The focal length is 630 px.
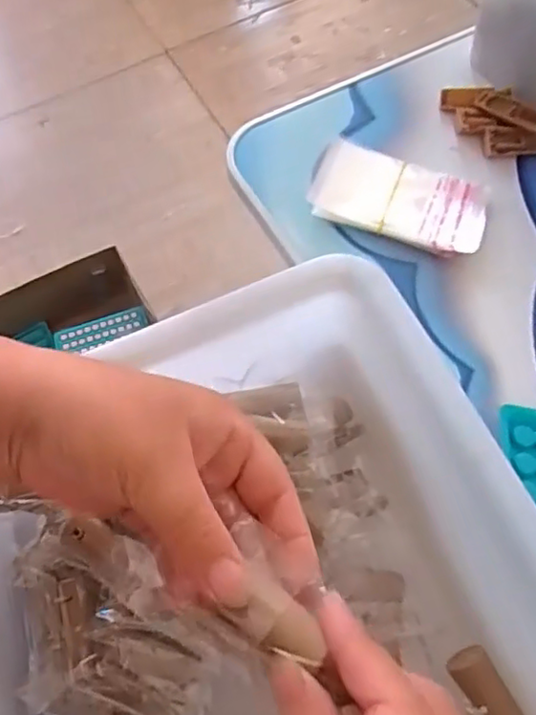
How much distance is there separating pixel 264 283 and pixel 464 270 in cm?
14.6

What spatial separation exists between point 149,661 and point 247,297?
0.203m

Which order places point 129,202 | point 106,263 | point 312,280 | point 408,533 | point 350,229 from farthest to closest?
point 129,202, point 106,263, point 350,229, point 408,533, point 312,280

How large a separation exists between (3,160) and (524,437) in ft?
3.577

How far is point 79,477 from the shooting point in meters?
0.234

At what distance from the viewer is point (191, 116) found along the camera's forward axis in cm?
116.9

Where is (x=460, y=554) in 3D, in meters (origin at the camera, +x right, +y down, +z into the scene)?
(0.103, 0.107, 0.373)

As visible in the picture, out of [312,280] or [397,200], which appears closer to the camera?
[312,280]

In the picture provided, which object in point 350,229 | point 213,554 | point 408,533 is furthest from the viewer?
point 350,229

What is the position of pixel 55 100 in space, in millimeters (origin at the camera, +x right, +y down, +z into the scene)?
(-427, -518, 1198)

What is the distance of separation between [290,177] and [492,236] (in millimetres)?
140

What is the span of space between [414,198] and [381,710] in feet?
1.065

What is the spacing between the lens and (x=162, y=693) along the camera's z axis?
336 mm

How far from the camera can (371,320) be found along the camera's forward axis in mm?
367

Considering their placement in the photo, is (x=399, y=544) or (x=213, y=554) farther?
(x=399, y=544)

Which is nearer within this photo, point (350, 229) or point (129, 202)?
point (350, 229)

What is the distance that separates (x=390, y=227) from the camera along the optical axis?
42.7 centimetres

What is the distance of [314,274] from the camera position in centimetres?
35.1

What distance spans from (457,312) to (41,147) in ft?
3.316

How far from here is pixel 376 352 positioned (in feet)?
1.233

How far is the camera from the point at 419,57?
50.9 centimetres

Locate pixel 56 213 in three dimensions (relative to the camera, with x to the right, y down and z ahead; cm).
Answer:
(-37.7, -25.7, 107.2)

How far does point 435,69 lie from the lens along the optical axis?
1.650ft
